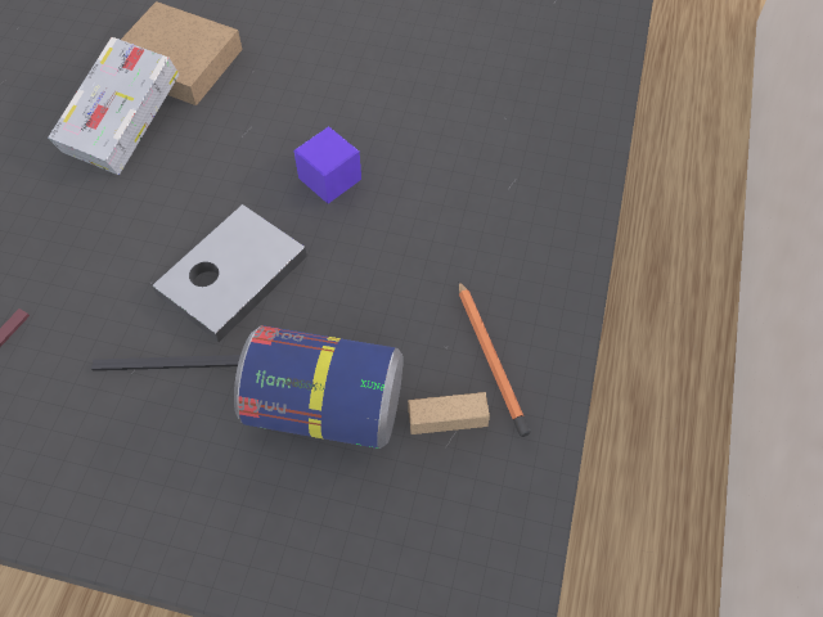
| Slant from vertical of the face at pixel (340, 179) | 0 degrees |
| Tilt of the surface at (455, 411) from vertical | 89 degrees |
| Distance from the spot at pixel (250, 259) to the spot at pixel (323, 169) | 10cm |
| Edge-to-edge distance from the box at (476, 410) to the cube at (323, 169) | 21cm |
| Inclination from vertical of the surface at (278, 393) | 50 degrees |
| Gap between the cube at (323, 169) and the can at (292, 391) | 15cm |
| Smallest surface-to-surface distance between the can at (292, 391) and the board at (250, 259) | 4cm |
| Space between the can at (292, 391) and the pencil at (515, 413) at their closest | 7cm |
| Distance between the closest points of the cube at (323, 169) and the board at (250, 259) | 5cm |
